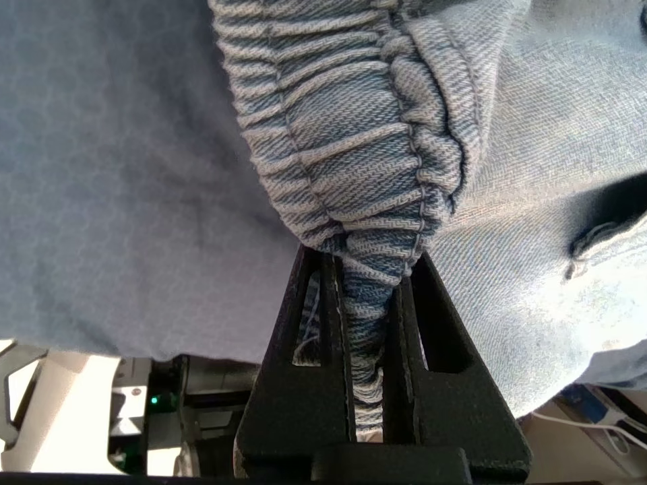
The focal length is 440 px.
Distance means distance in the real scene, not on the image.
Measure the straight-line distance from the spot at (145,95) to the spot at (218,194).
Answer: 0.037 meters.
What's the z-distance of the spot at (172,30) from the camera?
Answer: 0.116 meters.
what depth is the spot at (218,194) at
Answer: 0.144 meters.
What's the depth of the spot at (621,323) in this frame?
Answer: 0.194 meters.
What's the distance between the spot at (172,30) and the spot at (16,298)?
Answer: 0.101 meters.
